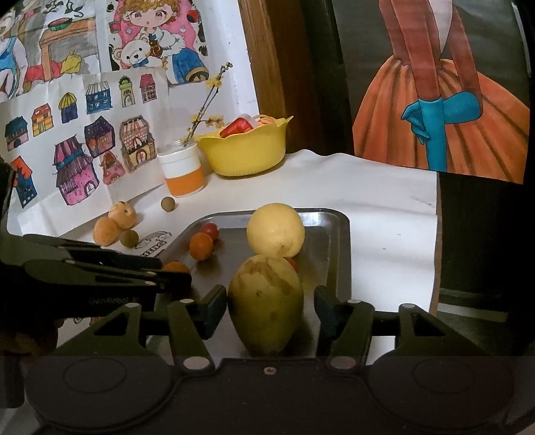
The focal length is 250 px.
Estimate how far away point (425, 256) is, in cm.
21.1
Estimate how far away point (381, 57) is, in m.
0.534
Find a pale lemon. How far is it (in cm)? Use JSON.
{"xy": [275, 229], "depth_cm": 21.9}
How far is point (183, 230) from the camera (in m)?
0.349
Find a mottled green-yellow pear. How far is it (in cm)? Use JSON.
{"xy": [265, 305], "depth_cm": 12.7}
